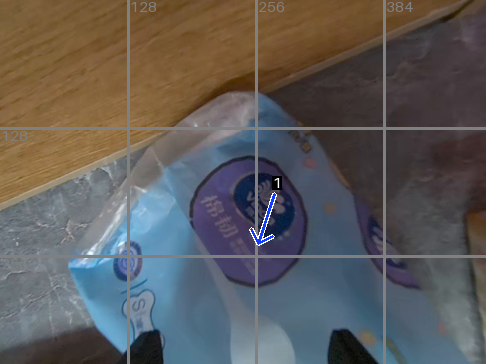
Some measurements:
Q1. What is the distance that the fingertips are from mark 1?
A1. 3.2 centimeters

